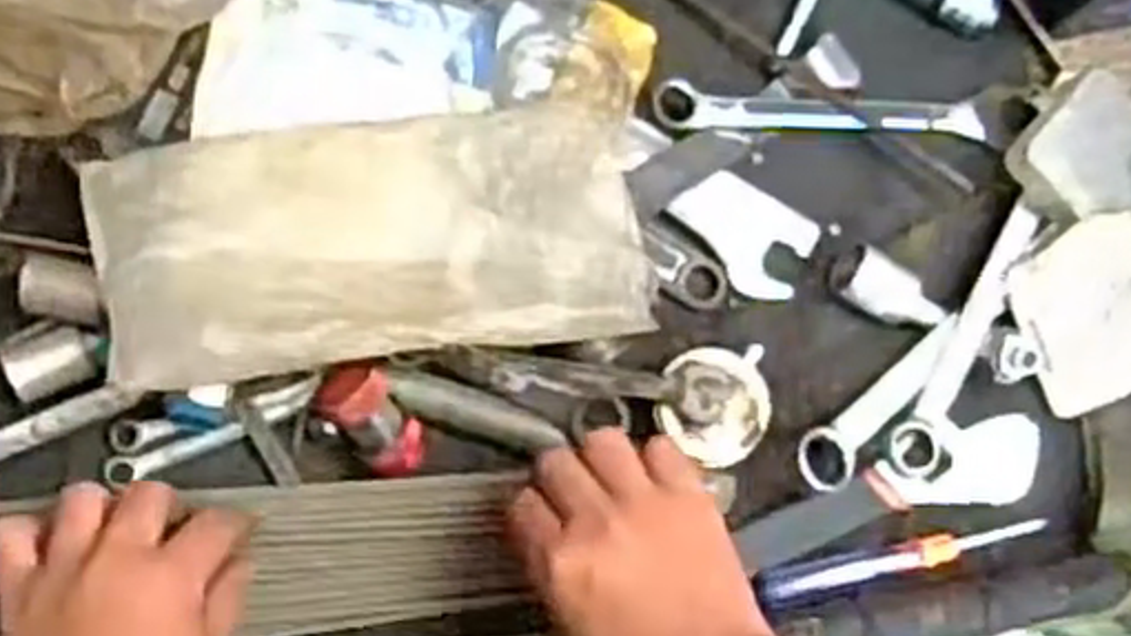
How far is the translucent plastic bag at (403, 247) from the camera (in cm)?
64.0
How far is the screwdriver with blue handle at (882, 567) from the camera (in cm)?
72.7
